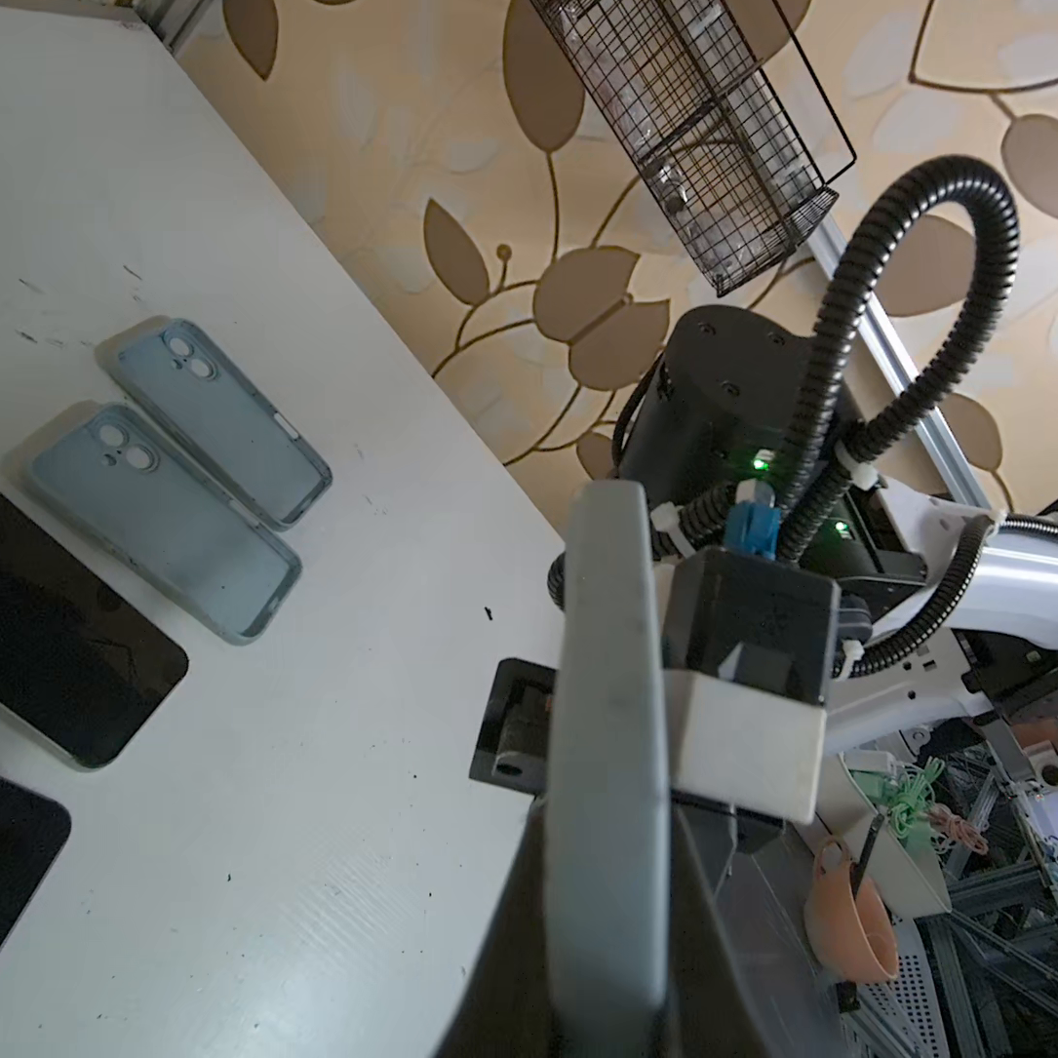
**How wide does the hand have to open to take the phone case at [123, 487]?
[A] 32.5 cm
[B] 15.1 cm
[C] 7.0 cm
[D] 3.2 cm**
[C]

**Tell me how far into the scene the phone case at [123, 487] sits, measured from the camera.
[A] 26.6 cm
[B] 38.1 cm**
[B]

